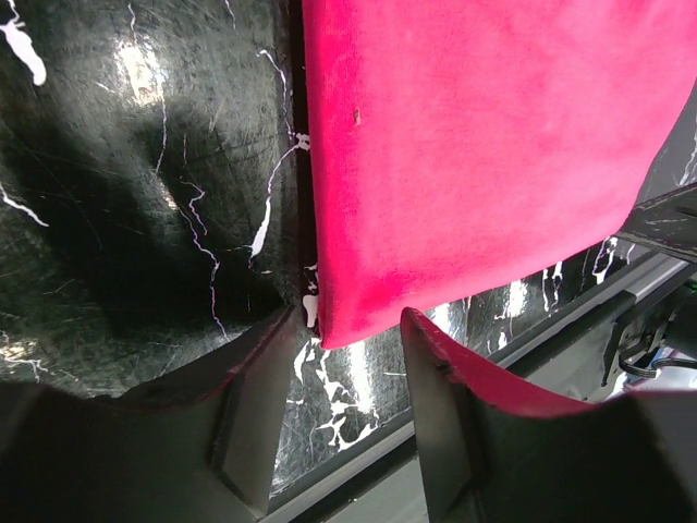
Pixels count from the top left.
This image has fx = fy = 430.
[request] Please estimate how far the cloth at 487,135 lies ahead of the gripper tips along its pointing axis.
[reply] 2.1 inches
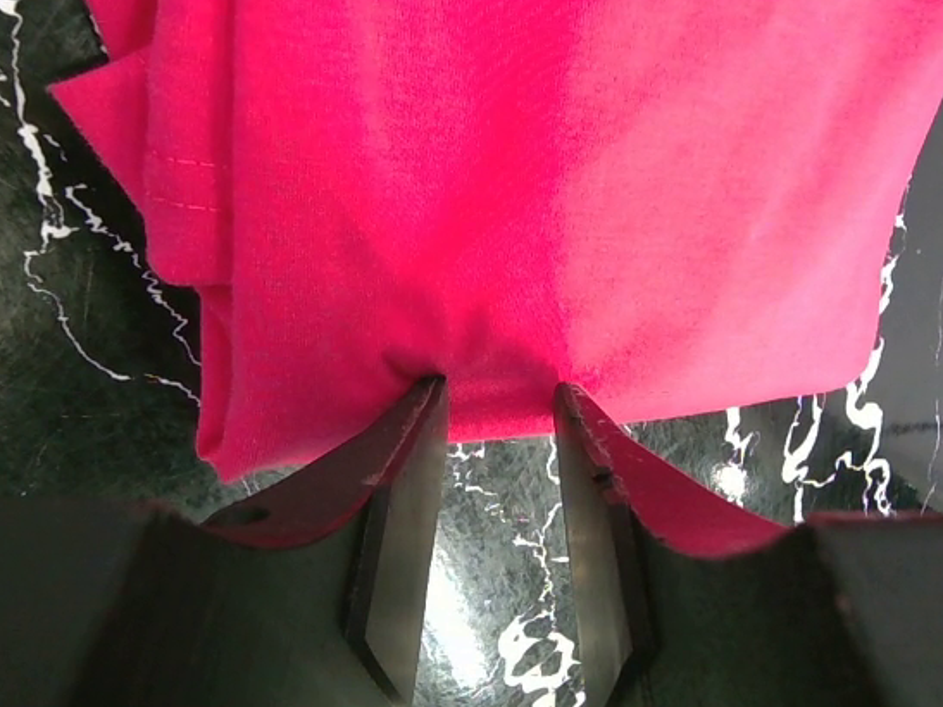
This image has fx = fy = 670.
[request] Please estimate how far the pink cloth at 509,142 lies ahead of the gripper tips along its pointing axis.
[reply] 1.2 inches
